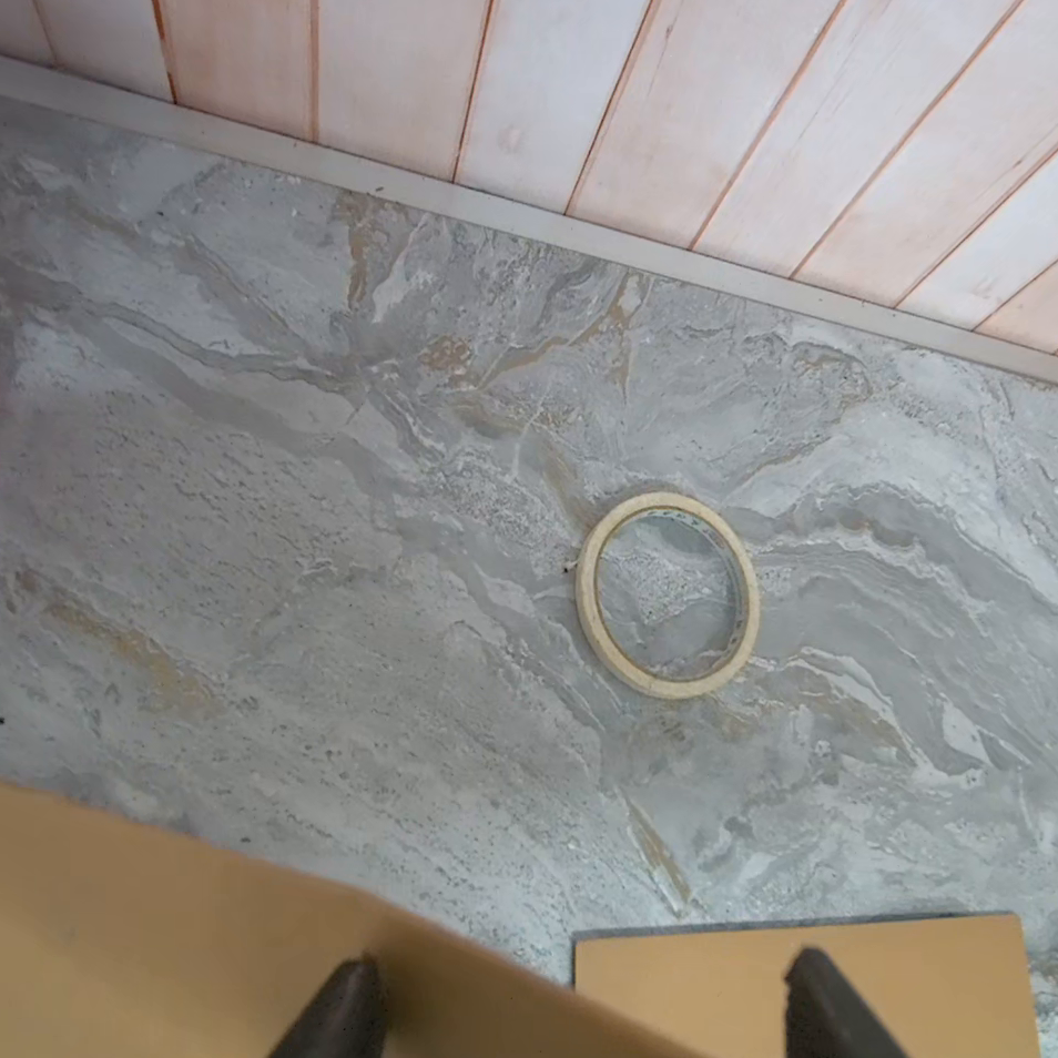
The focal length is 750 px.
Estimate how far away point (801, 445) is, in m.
0.403
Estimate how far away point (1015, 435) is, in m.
0.456
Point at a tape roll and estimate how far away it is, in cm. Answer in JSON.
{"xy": [657, 504], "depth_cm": 35.7}
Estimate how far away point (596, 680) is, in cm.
33.7
